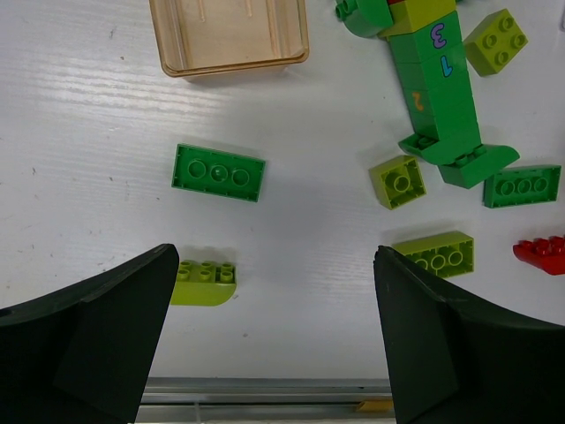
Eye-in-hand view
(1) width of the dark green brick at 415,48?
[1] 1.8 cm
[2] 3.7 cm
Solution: 1
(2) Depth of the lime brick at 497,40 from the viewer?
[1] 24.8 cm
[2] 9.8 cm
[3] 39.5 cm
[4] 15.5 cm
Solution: 1
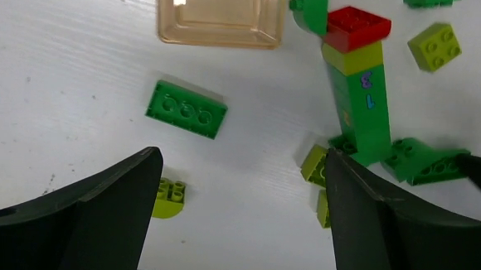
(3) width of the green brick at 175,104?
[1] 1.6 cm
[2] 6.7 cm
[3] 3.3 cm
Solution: 3
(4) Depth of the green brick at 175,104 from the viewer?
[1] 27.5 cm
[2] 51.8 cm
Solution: 1
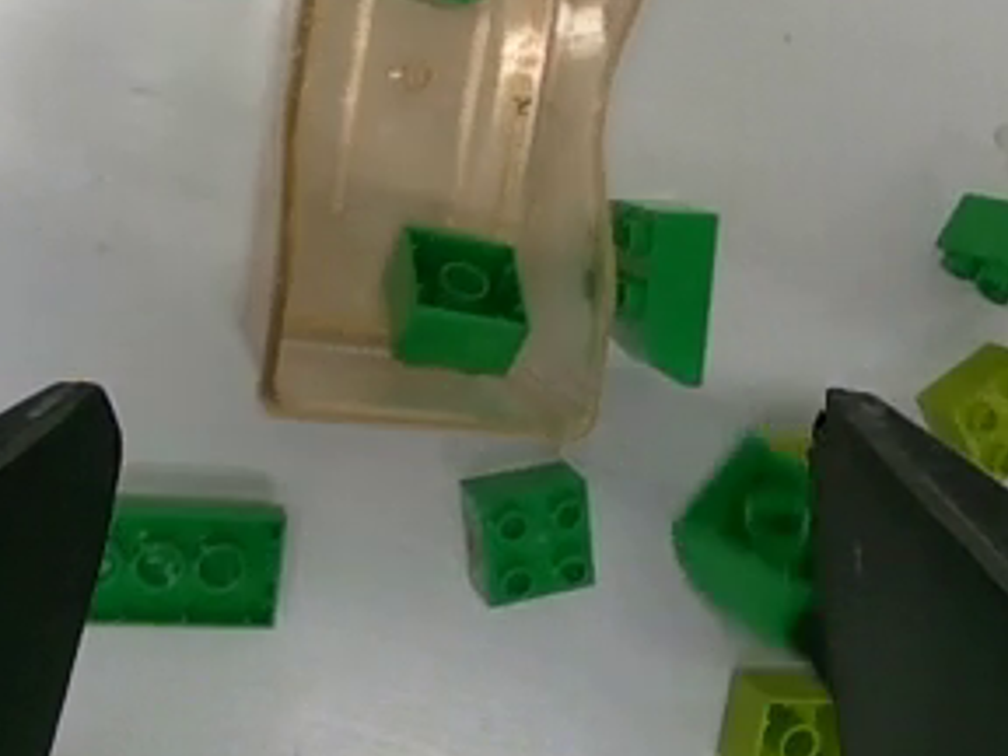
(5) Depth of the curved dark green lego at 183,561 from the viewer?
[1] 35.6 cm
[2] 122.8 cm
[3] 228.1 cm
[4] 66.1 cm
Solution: 1
